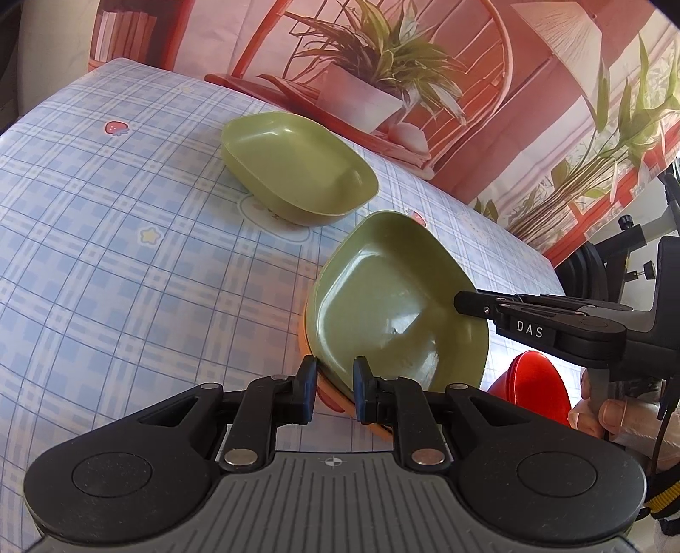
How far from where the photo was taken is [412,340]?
0.706 ft

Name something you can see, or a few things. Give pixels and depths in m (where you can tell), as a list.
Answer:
- orange plate (335,400)
- red bowl (531,391): 0.267 m
- dark green plate (395,297): 0.220 m
- lighter green bowl (297,166): 0.310 m

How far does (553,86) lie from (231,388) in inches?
25.75

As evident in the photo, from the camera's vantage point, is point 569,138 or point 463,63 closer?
point 463,63

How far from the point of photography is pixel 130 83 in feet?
0.903

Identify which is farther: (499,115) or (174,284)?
(499,115)

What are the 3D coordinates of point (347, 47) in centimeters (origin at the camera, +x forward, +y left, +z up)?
(39.0, -2.1, 37.2)

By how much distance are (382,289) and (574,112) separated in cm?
58.5

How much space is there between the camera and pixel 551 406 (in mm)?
251

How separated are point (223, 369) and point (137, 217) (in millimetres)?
129

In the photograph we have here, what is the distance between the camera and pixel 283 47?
15.39 inches

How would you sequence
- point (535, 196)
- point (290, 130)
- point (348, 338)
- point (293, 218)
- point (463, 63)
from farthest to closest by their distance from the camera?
point (535, 196)
point (463, 63)
point (290, 130)
point (293, 218)
point (348, 338)

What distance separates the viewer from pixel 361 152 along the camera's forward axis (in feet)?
1.374

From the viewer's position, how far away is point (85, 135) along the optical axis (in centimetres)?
20.6

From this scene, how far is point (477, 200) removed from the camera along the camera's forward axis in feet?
2.088

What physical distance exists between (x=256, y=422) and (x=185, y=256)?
0.543 ft

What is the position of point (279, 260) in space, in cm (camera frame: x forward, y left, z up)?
(24.1, 4.2, 2.0)

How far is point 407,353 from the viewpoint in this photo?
0.683ft
